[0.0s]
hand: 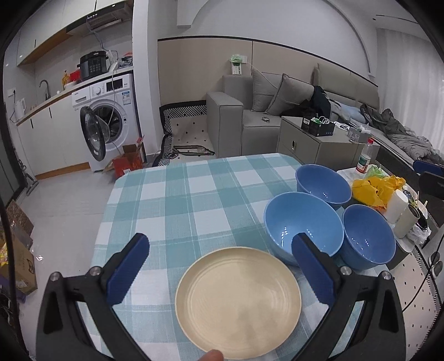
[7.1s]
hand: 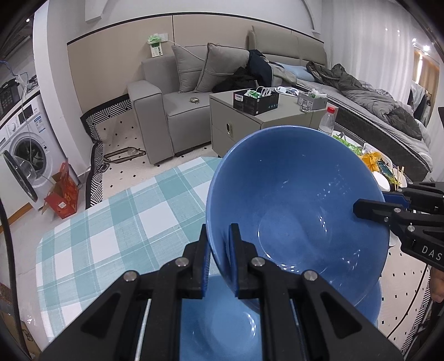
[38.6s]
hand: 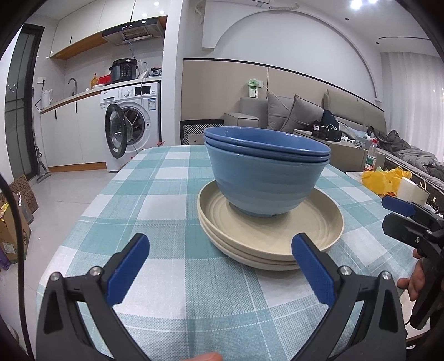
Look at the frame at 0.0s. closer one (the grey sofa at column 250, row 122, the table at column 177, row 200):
The table.
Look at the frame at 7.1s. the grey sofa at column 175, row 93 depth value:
132.8 cm.
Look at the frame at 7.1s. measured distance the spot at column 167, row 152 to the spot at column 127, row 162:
38.4 cm.
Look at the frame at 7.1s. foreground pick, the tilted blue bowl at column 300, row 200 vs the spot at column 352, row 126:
The tilted blue bowl at column 300, row 200.
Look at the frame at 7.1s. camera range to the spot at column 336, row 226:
14.8 cm.
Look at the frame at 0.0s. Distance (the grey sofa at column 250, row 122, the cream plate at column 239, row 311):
131.4 cm.
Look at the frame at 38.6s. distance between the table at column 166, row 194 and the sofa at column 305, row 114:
164.2 cm.
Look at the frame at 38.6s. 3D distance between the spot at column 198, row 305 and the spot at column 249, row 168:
13.6 cm.
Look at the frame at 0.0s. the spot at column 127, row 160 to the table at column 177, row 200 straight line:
91.3 cm.
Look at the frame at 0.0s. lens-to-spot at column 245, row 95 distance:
166.5 cm.
